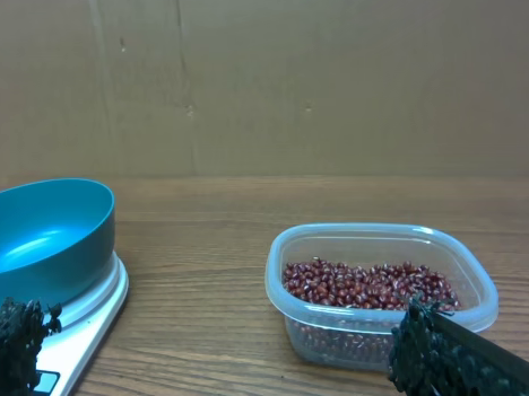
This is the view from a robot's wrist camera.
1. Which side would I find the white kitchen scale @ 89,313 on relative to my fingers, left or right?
left
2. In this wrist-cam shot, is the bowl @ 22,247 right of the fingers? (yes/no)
No.
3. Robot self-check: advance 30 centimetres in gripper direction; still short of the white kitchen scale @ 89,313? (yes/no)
No.
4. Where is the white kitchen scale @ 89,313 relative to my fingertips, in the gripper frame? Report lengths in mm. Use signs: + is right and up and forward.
[-121, -164, 179]
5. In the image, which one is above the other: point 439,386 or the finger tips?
The finger tips.
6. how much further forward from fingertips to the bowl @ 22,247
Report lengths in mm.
259
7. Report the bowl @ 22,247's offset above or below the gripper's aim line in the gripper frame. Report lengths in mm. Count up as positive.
-148
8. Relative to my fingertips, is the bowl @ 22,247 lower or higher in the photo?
Higher.
